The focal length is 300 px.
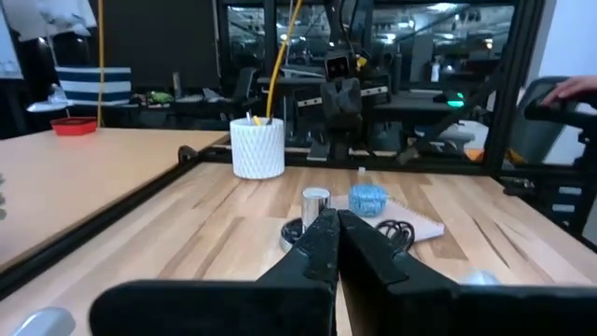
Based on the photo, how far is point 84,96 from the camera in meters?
2.182

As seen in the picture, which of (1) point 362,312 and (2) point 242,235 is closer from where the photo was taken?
(1) point 362,312

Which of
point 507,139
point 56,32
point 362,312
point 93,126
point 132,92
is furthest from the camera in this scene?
point 56,32

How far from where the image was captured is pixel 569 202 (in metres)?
0.689

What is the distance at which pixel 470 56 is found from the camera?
304.0cm

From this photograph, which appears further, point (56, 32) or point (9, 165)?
point (56, 32)

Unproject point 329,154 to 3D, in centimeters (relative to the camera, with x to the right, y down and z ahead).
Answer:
(7.2, -4.3, 76.8)

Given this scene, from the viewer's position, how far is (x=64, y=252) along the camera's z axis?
39.0 cm

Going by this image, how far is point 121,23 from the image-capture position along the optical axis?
235.5 centimetres

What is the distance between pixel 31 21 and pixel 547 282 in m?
4.449

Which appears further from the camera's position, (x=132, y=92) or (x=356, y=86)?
(x=132, y=92)

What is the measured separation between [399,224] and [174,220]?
0.351 m

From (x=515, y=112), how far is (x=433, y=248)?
43.3 cm

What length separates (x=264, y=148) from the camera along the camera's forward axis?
2.114 feet

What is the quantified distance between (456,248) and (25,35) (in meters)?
4.378

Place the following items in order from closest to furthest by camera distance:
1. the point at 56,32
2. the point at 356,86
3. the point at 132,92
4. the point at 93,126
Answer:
the point at 356,86, the point at 93,126, the point at 132,92, the point at 56,32

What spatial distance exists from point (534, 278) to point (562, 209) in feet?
1.553

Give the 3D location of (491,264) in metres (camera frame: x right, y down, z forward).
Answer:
(0.245, 0.121, 0.387)

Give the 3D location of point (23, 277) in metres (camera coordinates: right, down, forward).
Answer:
(-0.315, 0.121, 0.340)

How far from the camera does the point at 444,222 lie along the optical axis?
1.620ft

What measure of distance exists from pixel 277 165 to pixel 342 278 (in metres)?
0.592

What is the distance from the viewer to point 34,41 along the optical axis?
122.39 inches

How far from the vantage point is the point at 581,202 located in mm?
684
